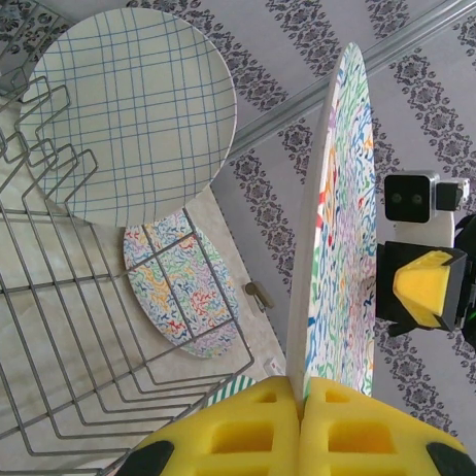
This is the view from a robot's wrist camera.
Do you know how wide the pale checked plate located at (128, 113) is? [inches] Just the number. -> 9.6
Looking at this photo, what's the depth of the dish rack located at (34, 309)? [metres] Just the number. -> 0.390
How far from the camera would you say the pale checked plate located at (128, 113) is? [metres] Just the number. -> 0.461
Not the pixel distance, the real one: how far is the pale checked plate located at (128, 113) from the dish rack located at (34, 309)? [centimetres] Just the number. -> 23.4
